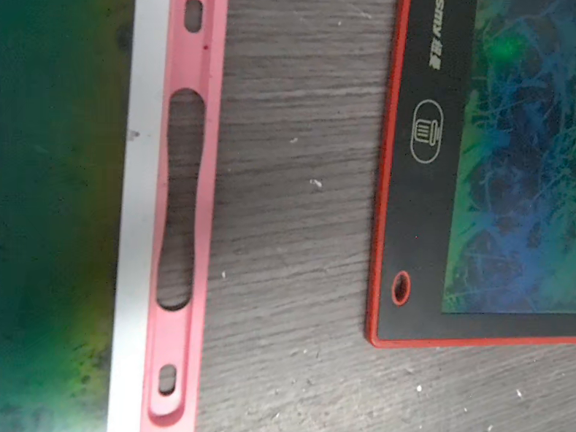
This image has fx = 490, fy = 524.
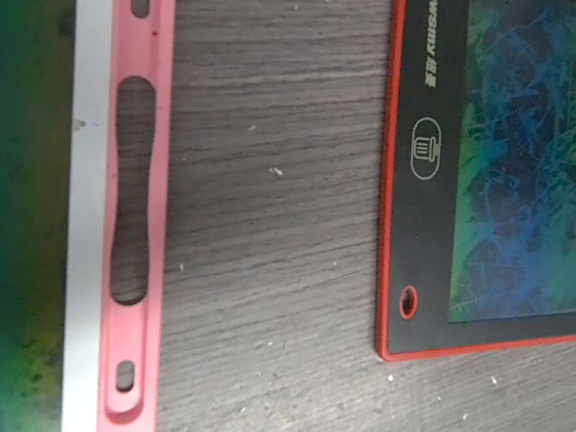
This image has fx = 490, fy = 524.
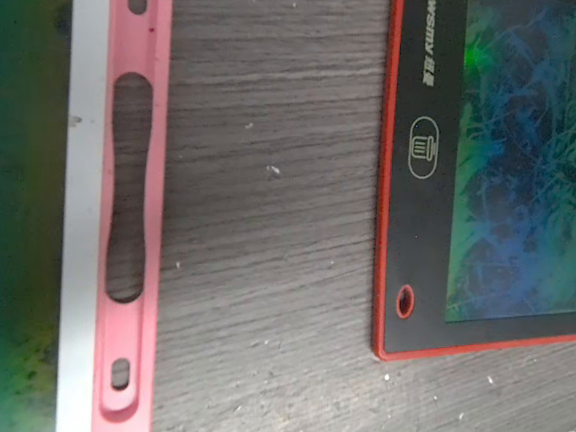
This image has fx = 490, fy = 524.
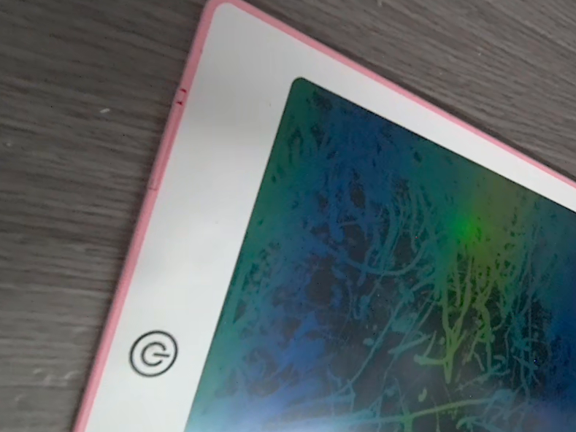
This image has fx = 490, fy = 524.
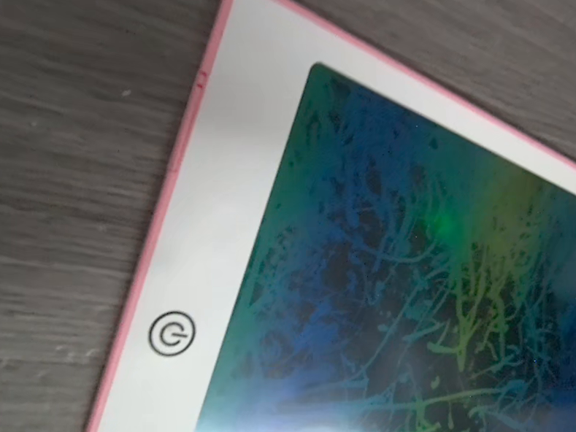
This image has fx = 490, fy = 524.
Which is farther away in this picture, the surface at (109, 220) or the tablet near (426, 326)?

The tablet near (426, 326)

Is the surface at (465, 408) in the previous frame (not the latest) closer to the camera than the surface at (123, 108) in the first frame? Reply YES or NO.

NO

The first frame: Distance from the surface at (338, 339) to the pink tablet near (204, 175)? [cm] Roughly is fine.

Around 7 centimetres

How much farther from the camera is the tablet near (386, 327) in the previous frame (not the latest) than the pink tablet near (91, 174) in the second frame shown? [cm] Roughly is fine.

4 centimetres

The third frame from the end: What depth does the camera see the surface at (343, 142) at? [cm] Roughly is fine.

Around 16 centimetres

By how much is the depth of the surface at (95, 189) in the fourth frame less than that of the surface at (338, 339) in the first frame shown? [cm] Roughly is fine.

3 centimetres

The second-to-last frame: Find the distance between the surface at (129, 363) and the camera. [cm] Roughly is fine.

Around 14 centimetres

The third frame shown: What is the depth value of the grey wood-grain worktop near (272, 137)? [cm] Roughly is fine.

Around 16 centimetres

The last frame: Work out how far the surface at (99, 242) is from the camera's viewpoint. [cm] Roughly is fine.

Around 14 centimetres

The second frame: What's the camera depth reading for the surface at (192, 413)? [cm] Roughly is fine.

Around 15 centimetres

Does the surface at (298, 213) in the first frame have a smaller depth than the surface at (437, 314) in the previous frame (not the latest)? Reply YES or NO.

YES

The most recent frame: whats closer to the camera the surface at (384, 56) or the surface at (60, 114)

The surface at (60, 114)

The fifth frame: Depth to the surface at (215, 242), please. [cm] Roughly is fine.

Around 15 centimetres

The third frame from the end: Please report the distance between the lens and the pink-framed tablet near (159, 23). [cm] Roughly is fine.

Around 14 centimetres

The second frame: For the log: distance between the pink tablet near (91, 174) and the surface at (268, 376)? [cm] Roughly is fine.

Around 8 centimetres

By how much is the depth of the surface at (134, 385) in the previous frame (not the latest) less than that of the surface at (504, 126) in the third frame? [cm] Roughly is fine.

4 centimetres

